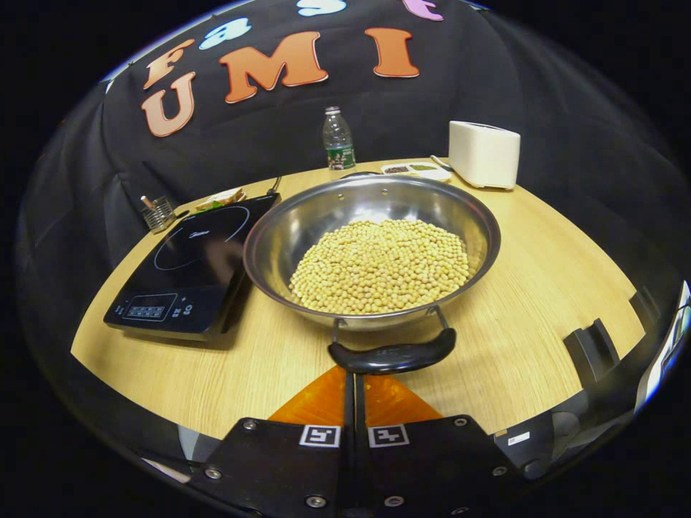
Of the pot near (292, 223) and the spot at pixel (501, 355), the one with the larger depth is the pot near (292, 223).
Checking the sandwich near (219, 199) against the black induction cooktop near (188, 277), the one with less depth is the black induction cooktop.
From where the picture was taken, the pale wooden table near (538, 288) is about 18.3cm away.
